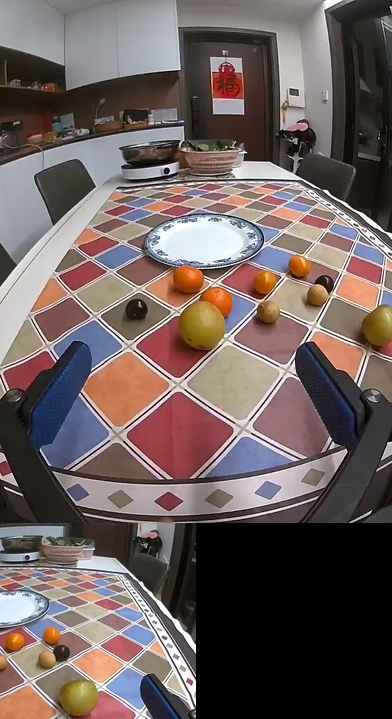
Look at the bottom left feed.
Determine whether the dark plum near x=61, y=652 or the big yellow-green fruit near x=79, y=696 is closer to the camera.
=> the big yellow-green fruit
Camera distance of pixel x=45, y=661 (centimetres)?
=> 27.5 cm
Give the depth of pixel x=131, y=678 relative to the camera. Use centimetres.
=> 29.5 cm
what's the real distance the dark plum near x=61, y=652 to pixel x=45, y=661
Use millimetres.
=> 32 mm
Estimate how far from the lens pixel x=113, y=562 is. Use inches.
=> 47.1 in
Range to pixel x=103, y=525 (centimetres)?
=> 234.7 cm
